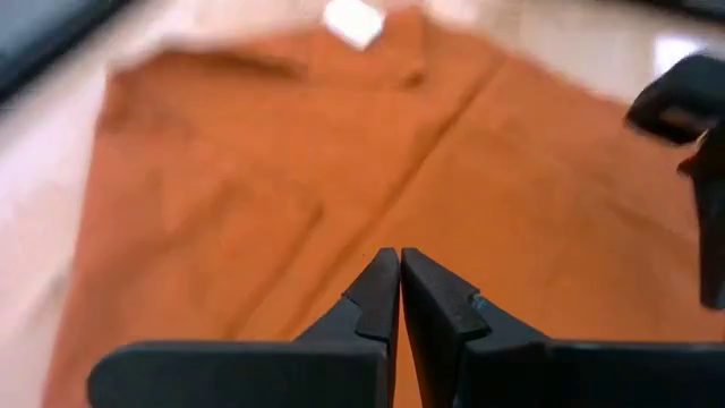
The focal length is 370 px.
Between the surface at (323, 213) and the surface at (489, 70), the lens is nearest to the surface at (323, 213).
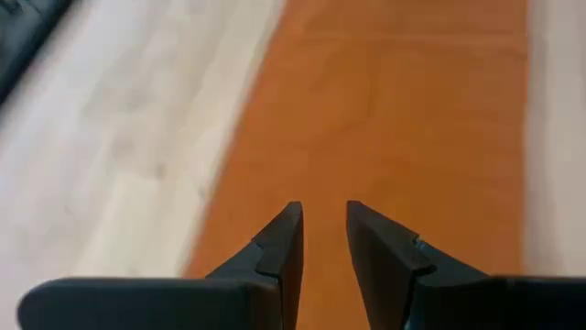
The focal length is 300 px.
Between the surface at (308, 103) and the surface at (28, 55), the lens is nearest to the surface at (308, 103).
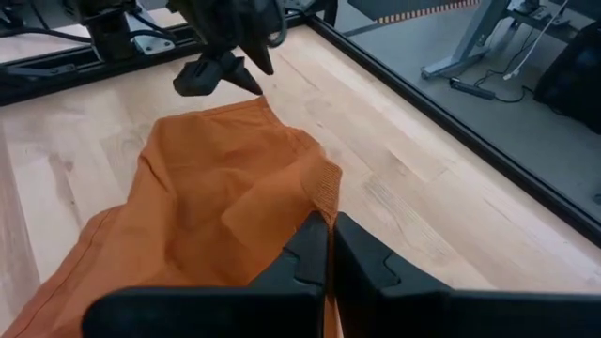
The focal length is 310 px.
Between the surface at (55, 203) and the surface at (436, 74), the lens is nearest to the surface at (55, 203).
